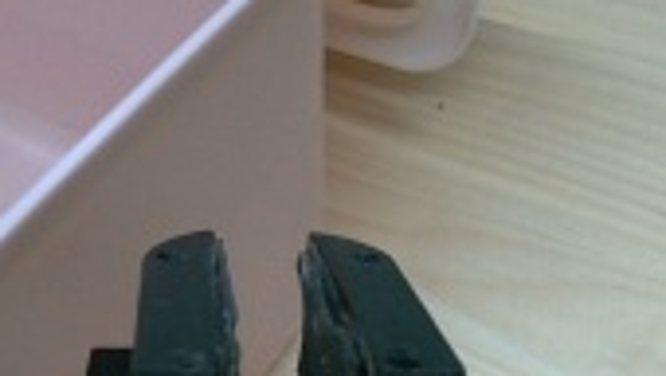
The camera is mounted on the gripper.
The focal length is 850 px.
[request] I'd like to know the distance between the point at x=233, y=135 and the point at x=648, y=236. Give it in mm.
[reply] 158
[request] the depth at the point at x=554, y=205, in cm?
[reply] 28.1
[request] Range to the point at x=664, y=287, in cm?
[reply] 25.9
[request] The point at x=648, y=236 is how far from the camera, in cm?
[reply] 27.2
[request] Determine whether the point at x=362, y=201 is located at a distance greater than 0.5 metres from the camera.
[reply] No.
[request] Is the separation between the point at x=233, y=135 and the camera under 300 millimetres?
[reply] Yes.
